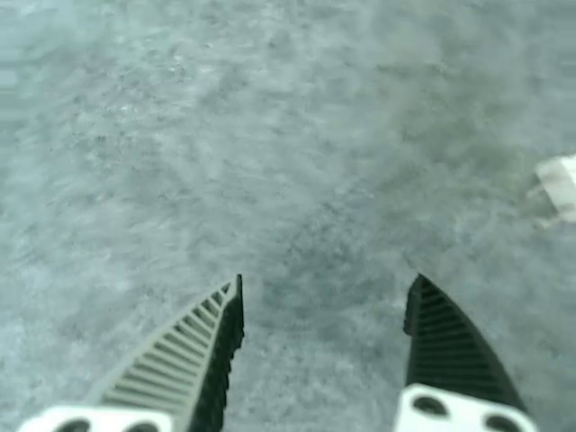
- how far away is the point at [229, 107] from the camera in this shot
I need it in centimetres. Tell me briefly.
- It's roughly 15.0 cm from the lens.
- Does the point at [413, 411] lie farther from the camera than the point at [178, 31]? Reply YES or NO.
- NO
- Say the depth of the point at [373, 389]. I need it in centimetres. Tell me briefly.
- Roughly 15.0 cm.
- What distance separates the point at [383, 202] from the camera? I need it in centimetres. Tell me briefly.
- Maybe 15.1 cm.
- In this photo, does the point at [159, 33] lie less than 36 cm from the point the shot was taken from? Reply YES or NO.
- YES
